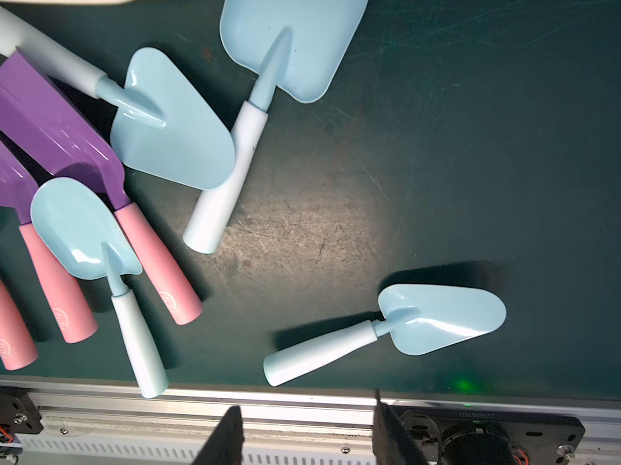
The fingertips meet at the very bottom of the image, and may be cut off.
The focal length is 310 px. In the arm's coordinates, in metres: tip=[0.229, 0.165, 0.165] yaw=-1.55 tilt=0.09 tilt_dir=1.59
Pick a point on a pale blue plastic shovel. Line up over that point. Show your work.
Pale blue plastic shovel: pixel (435, 316)
Going straight down, the gripper lands at: (324, 226)
Offset right in the picture ≈ 0.092 m
Offset up in the picture ≈ -0.064 m
Picture right, in the arm's axes = (cos(yaw), sin(yaw)) = (cos(-1.55), sin(-1.55)) = (0.021, -1.000)
Picture up, in the arm's axes = (-sin(yaw), cos(yaw)) = (1.000, 0.021)
Move = offset right · picture right + offset up · picture up = 0.092 · (0.021, -1.000) + (-0.064) · (1.000, 0.021) = (-0.062, -0.093) m
Goal = tip + move = (0.229, 0.165) + (-0.062, -0.093) = (0.167, 0.072) m
Distance to move = √((-0.062)² + (-0.093)²) = 0.112 m
Lined up before the move (within 0.02 m)? 0.112 ≥ 0.02, so no
